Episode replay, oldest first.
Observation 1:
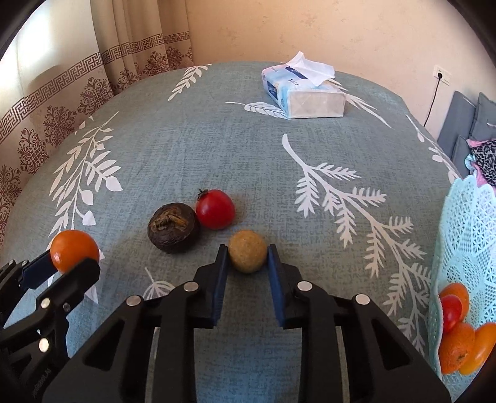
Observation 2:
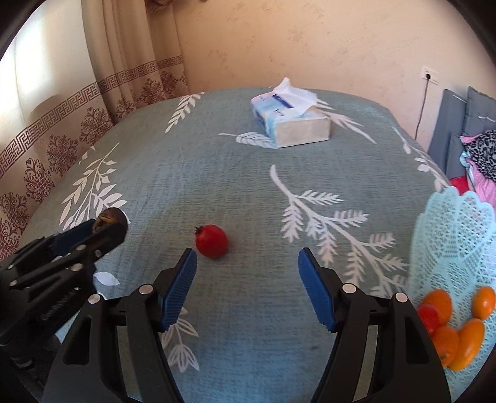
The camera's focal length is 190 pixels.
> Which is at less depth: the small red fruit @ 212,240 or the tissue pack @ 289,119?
Comparing the small red fruit @ 212,240 and the tissue pack @ 289,119, the smaller distance from the camera belongs to the small red fruit.
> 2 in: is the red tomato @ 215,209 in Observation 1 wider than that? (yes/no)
No.
